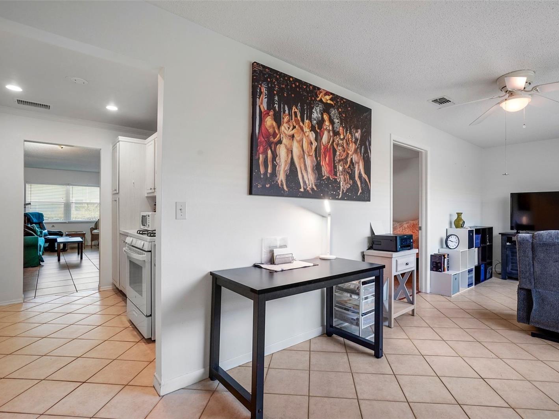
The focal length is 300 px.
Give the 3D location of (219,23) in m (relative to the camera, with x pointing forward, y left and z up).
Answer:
(2.03, 0.40, 1.25)

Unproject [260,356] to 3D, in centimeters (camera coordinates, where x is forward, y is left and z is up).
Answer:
(159, 10, -78)

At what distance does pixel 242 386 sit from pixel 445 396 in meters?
1.24

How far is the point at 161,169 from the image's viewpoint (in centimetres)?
190

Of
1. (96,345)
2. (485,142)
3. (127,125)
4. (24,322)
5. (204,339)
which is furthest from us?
(485,142)

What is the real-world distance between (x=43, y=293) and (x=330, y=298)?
12.7ft

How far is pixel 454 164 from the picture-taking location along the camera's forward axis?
189 inches

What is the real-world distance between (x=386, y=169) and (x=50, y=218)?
9672mm

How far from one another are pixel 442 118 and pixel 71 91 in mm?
4367

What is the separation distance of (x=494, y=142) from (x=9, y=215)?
7.35 metres

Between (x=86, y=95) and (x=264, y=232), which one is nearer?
(x=264, y=232)

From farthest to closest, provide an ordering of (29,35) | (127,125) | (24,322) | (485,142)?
(485,142), (127,125), (24,322), (29,35)

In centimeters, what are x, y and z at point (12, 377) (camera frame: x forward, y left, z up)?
(207, 179, -113)

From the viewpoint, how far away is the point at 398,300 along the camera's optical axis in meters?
3.50

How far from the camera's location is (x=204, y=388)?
1963mm

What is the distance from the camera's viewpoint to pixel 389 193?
139 inches

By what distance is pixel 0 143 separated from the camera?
3.66 metres

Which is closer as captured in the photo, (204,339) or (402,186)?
(204,339)

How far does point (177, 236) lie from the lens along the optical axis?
1.97 metres

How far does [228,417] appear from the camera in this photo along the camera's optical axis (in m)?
1.67

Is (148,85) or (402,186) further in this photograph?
(402,186)

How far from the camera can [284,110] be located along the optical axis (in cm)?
244

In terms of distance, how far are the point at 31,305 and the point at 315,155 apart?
12.2ft
